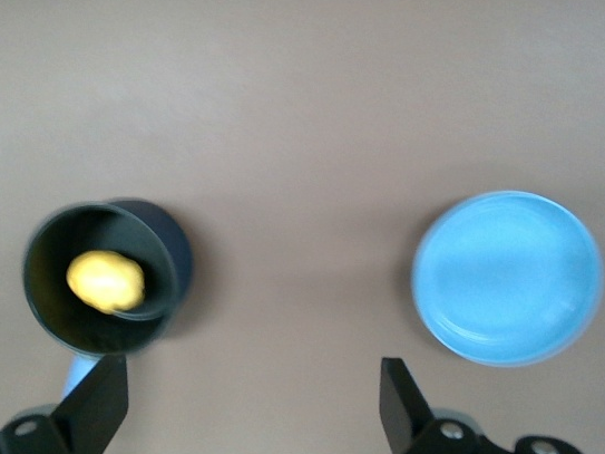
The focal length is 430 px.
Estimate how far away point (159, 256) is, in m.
0.530
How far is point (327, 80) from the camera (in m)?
0.483
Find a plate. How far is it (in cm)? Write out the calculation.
Pixel: (507, 270)
Opposite edges: (412, 278), (602, 278)
Apparent size = 602 - 412 = 190 px
Physical size: about 20.2 cm
Depth = focal length * physical size / apparent size = 430 * 20.2 / 190 = 45.7 cm
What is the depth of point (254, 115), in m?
0.495
